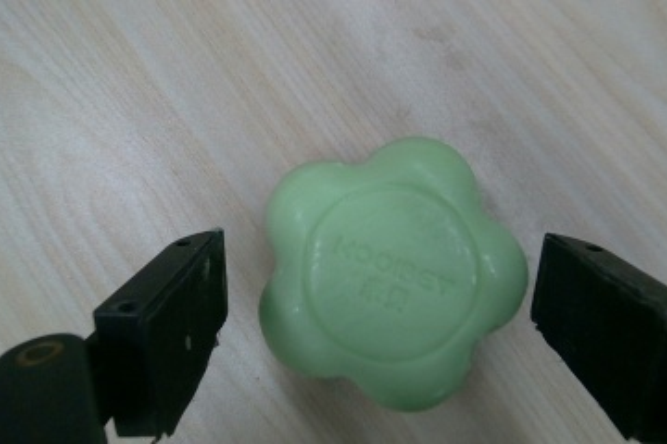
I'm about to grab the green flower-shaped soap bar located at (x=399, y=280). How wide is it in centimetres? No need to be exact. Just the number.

6

